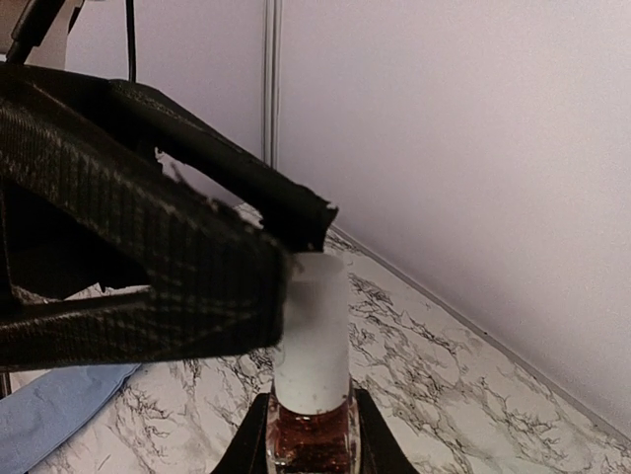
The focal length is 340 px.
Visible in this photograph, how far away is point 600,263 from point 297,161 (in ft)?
2.20

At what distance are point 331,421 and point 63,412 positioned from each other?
0.47m

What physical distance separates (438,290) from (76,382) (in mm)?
626

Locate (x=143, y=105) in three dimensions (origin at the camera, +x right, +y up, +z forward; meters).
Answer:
(-0.046, 0.036, 0.084)

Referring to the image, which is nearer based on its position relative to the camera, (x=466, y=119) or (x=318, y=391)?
(x=318, y=391)

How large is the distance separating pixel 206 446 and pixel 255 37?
2.614ft

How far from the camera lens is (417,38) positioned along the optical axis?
18.38 inches

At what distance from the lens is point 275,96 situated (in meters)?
0.79

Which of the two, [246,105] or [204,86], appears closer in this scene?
[204,86]

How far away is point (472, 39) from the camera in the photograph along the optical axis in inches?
15.66

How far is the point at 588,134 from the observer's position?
32.1 cm

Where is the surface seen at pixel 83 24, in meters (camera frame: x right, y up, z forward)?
(-0.402, 0.377, 0.438)

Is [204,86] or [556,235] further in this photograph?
[204,86]

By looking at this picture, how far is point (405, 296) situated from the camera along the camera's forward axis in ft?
1.96

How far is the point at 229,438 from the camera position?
37.1 centimetres

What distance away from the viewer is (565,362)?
42.5 cm

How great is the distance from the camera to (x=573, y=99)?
0.32m
